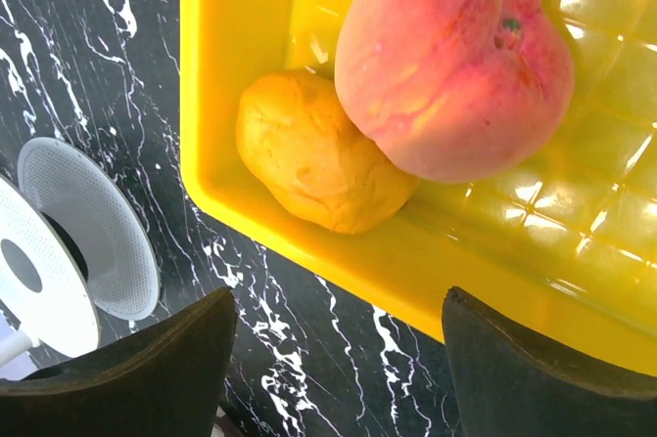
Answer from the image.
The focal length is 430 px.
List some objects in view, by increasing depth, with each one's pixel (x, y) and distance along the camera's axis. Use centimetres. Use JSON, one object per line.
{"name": "pink peach", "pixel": [449, 91], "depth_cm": 12.4}
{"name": "white round spool", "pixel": [61, 182], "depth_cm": 39.6}

